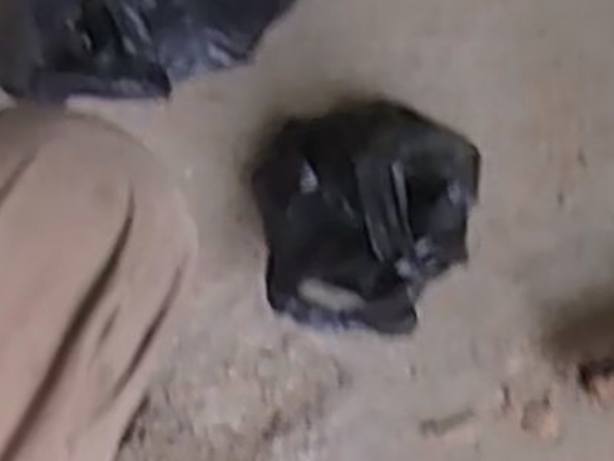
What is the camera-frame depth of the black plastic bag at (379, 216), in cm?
79.5
